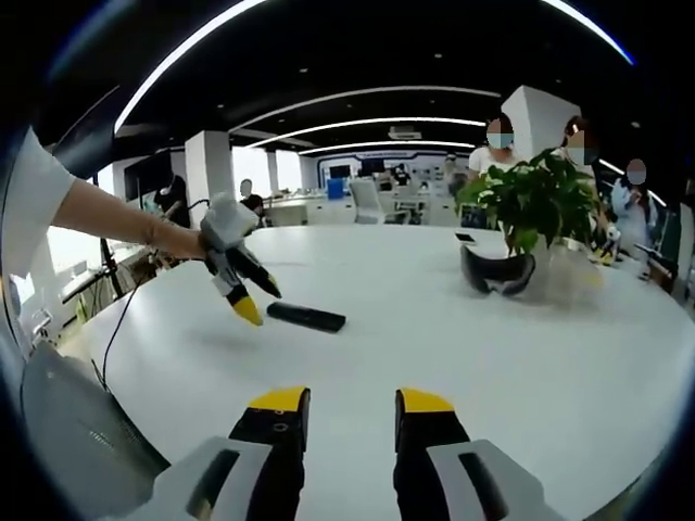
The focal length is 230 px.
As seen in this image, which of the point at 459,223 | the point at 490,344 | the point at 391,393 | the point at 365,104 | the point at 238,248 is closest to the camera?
the point at 391,393

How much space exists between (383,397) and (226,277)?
10.32 inches

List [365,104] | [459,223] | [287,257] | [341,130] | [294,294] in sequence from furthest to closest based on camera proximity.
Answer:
1. [341,130]
2. [365,104]
3. [459,223]
4. [287,257]
5. [294,294]

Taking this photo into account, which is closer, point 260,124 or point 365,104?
point 365,104

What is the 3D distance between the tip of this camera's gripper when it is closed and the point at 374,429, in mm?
114

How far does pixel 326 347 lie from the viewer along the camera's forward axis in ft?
1.025

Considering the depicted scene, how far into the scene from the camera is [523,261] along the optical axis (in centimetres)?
37.0

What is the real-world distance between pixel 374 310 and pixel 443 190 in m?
3.101

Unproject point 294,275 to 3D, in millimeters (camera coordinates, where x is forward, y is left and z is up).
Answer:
(574, 137, 7)

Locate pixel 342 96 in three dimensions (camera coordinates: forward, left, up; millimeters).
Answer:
(2720, 89, 2826)

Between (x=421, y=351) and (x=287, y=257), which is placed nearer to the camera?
(x=421, y=351)

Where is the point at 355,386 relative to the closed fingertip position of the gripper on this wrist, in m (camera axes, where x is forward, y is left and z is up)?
(0.117, 0.003, -0.071)

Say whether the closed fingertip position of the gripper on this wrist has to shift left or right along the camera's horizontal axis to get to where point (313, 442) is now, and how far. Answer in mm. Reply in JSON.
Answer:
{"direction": "left", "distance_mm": 45}

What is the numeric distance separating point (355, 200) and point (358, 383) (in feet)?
7.269

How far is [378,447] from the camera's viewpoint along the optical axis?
0.555ft

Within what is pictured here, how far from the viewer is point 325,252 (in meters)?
0.732

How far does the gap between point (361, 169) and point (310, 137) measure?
150.0 cm

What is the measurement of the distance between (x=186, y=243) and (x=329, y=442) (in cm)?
32.1

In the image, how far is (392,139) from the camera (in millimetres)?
4513

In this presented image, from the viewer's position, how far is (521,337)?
277 mm

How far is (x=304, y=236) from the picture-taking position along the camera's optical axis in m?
0.989

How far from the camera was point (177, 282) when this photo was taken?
59.1cm

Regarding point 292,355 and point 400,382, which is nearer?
point 400,382

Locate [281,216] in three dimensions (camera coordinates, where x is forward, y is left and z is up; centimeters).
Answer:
(307.8, 94.5, 87.6)

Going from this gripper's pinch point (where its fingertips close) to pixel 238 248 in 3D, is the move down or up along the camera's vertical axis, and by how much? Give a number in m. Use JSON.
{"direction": "up", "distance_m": 0.105}

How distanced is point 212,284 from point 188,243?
0.316 meters

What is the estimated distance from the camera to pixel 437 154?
4310 mm
